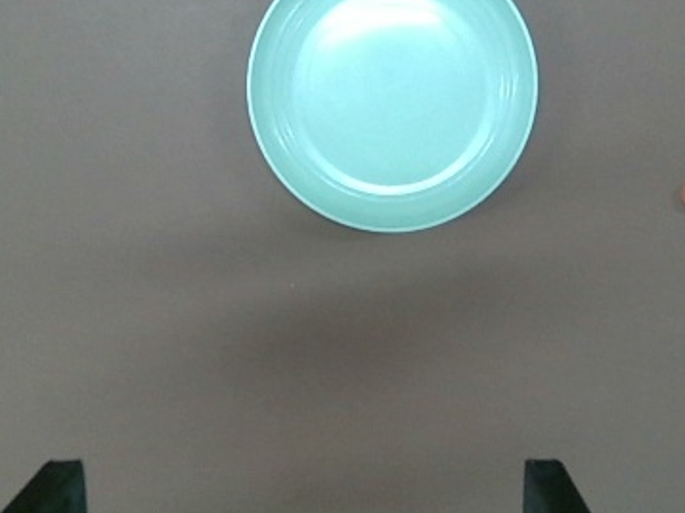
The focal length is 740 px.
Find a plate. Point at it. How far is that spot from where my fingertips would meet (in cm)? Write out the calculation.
Where the fingertips would meet: pixel (307, 476), depth ≈ 16.4 cm
Plate: pixel (393, 54), depth ≈ 51.5 cm
Forward = object depth - fingertip depth = 51.5 - 16.4 = 35.1 cm
Right of the fingertips ≈ 3.7 cm
Down from the fingertips ≈ -16.0 cm
Distance = sqrt(forward^2 + right^2 + down^2) = sqrt(35.1^2 + 3.7^2 + (-16.0)^2) = 38.8 cm
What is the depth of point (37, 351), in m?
0.556
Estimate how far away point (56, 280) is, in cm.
54.7
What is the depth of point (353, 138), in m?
0.524
